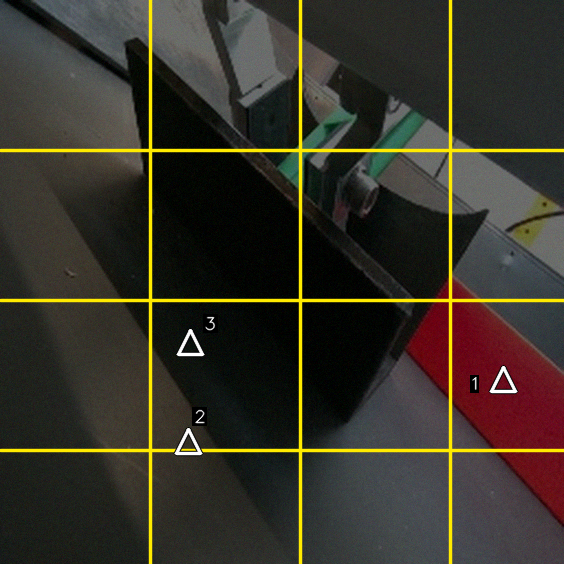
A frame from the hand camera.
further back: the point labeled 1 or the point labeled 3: the point labeled 1
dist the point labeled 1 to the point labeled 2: 20.9 cm
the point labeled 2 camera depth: 6.5 cm
